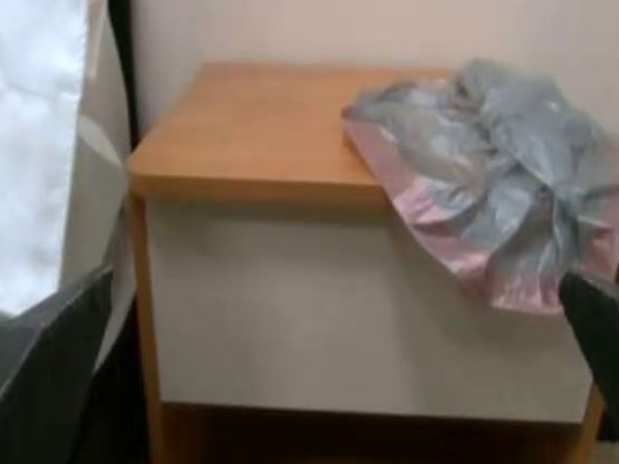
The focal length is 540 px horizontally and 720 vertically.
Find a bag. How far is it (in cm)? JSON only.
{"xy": [508, 173], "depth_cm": 37.3}
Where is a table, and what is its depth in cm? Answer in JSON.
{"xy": [251, 134], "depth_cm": 46.7}
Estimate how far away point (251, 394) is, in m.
0.47
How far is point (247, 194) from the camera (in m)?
0.39
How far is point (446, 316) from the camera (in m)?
0.43
